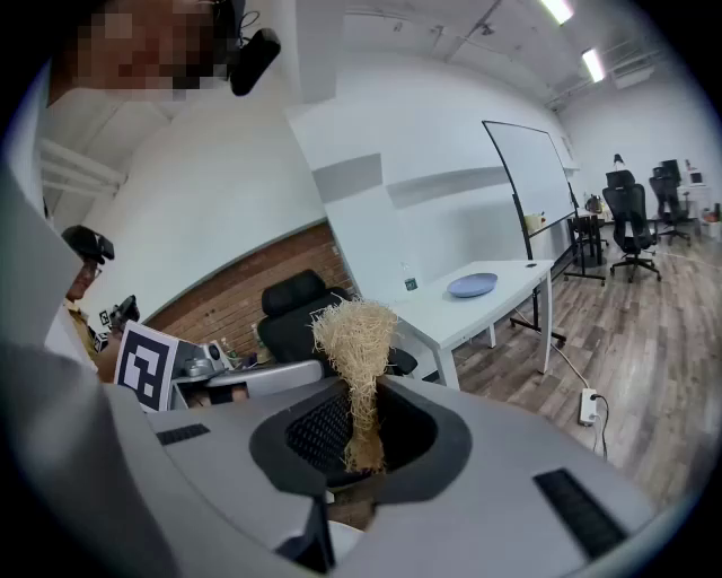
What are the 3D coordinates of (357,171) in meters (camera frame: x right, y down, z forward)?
(-0.037, -0.691, 0.895)

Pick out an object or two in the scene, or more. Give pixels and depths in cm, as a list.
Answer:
- brick wall (226, 299): 108.9 cm
- sponge (353, 324): 9.8 cm

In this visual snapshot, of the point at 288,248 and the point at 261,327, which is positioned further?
the point at 288,248

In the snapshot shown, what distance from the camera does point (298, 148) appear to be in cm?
94.2

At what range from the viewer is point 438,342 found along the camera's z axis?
512mm

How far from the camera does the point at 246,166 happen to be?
88.8 cm

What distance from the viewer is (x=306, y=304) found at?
36.33 inches

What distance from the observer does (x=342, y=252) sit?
3.521ft

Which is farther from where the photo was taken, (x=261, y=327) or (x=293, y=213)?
(x=293, y=213)

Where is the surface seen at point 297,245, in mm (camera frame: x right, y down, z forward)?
(-474, -305, 1164)

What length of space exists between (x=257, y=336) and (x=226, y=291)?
0.42m

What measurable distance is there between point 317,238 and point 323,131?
2.279 feet

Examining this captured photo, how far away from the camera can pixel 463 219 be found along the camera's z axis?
4.559ft

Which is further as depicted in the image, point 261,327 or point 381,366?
point 261,327

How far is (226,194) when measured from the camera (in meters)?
0.89

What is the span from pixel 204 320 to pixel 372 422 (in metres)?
1.60

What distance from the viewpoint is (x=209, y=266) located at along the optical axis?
921mm

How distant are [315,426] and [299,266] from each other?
1229mm
